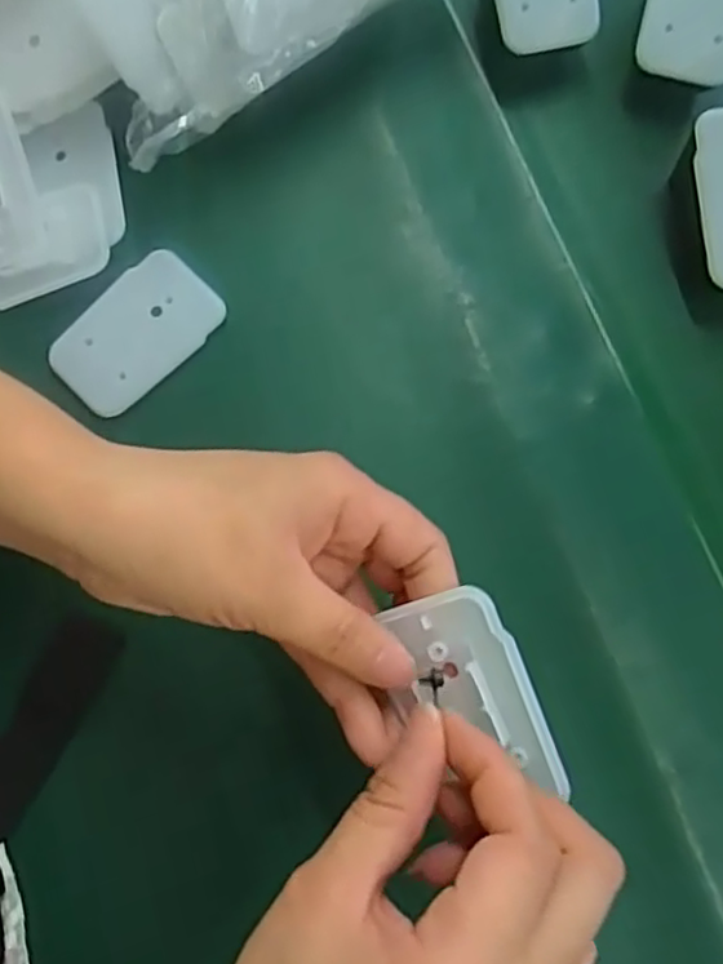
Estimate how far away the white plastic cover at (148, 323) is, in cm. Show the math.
Endpoints: (75, 395), (199, 276)
True span: about 7.1 cm
Span in pixels = sqrt((199 - 75)^2 + (395 - 276)^2) = 172 px
Focal length: about 820 px
Depth = focal length * true span / span in pixels = 820 * 7.1 / 172 = 33.8 cm
